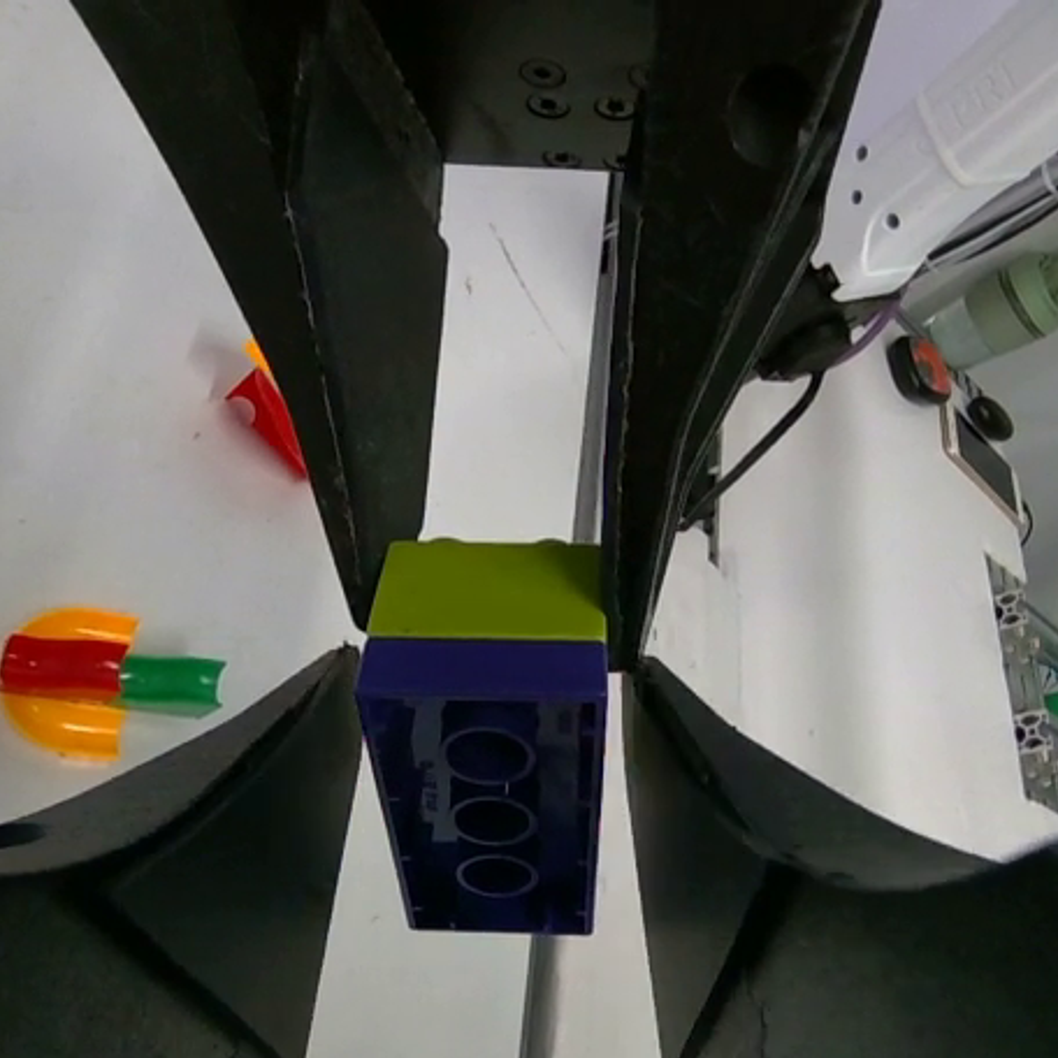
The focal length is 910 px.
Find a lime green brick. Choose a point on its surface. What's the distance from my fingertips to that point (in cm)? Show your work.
Where the fingertips would meet: at (489, 670), depth ~ 14.9 cm
Lime green brick: at (444, 590), depth ~ 12.4 cm
Forward = object depth - fingertip depth = 12.4 - 14.9 = -2.5 cm
Right of the fingertips ~ -0.5 cm
Down from the fingertips ~ -1.4 cm
Distance = sqrt(forward**2 + right**2 + down**2) = sqrt((-2.5)**2 + (-0.5)**2 + (-1.4)**2) = 2.9 cm
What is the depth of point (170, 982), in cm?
6.8
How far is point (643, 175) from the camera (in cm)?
8.9
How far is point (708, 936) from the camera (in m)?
0.08
